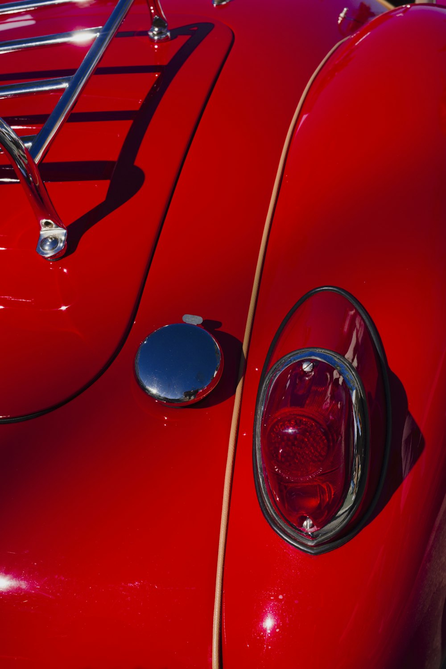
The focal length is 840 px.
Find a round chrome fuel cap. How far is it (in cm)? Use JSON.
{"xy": [179, 364], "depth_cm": 59.7}
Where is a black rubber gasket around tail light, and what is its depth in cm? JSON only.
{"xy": [258, 410], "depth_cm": 57.5}
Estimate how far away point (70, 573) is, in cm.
55.4
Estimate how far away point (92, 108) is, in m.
0.794
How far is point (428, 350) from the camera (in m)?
0.571
